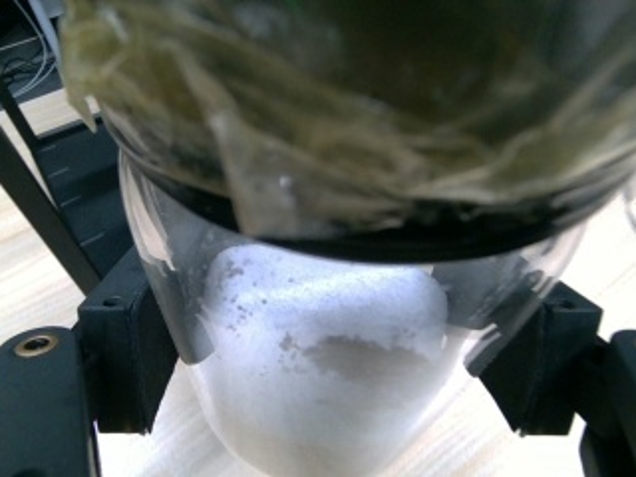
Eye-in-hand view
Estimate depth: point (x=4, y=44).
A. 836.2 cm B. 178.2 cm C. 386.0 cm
B
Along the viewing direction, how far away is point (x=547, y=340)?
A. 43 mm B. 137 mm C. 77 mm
C
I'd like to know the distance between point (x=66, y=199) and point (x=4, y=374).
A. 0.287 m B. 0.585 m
A
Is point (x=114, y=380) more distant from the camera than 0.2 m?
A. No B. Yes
A
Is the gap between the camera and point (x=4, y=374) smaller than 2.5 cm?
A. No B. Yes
A
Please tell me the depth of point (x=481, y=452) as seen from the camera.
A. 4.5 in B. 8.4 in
B
